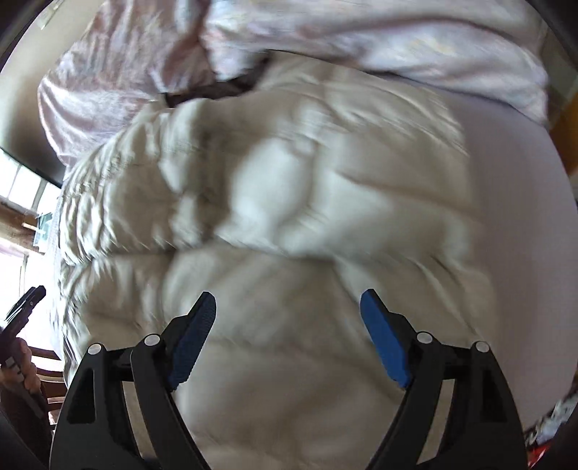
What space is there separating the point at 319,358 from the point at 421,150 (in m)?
0.163

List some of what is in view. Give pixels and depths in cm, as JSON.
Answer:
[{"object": "jacket", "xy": [274, 202], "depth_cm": 15.4}]

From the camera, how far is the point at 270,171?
0.157m

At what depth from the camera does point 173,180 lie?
0.169 meters

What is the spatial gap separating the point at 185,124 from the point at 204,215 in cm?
8.6

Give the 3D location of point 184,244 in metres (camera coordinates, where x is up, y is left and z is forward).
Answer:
(-0.007, 0.093, 0.183)

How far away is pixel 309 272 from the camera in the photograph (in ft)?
0.484

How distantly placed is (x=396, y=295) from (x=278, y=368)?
0.087m

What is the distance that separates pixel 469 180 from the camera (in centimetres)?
13.0

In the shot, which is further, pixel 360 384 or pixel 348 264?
pixel 348 264

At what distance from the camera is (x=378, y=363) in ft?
0.373

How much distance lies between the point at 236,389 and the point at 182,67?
0.397 metres

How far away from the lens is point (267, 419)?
0.108 m

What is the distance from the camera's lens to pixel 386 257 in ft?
0.465

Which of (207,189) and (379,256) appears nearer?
(379,256)

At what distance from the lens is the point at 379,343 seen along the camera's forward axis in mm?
79

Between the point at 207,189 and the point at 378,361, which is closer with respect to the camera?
the point at 378,361

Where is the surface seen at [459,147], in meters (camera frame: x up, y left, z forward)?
(0.079, -0.149, 0.142)
